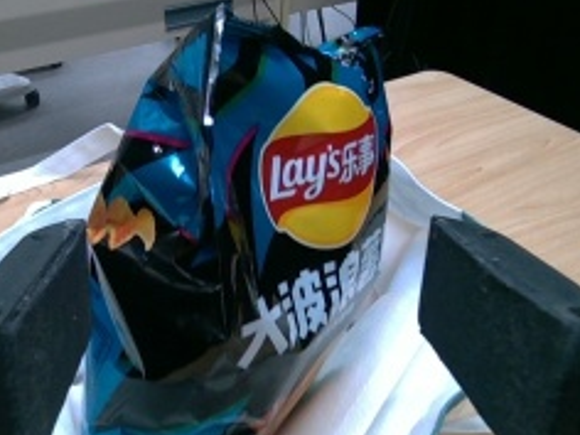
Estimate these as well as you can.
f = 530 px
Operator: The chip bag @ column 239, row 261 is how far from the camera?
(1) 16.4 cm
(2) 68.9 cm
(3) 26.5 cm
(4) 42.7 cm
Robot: (1)
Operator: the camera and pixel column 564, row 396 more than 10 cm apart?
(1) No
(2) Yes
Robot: (1)
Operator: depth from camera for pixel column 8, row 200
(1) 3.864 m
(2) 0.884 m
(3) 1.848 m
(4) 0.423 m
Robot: (4)
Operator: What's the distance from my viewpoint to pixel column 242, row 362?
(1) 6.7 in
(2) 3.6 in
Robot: (1)
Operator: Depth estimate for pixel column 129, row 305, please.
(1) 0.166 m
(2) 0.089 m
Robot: (1)
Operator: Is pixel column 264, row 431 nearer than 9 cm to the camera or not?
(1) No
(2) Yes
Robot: (1)
